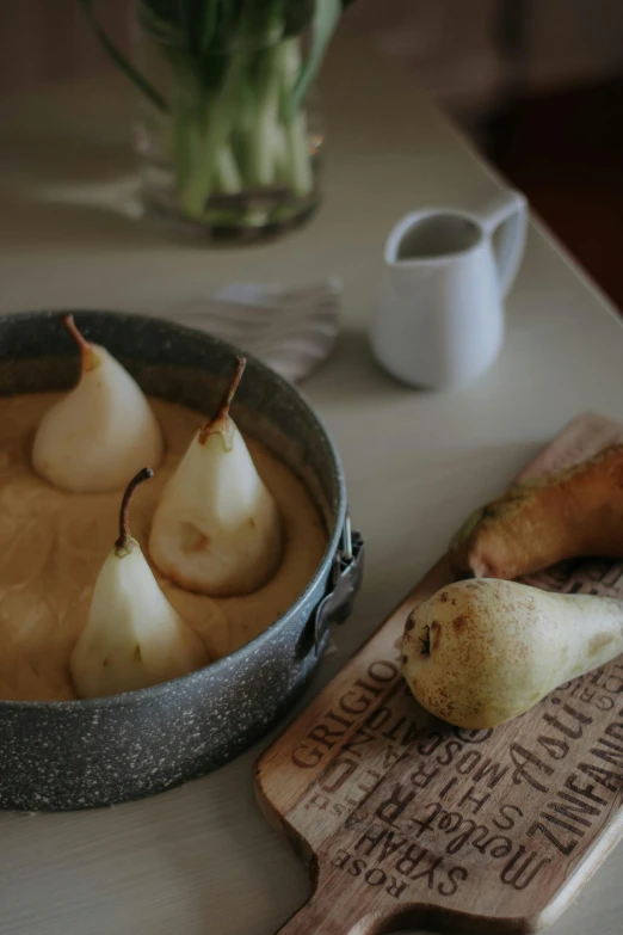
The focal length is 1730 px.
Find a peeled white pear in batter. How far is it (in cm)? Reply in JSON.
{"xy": [216, 515], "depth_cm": 75.1}
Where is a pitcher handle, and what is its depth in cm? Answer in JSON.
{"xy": [506, 234], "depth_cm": 93.7}
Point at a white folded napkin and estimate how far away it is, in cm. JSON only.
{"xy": [271, 323], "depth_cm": 92.8}
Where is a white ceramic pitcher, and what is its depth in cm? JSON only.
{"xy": [448, 290], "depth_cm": 88.1}
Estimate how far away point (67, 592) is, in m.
0.766
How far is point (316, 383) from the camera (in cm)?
92.6
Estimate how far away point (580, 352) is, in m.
0.948
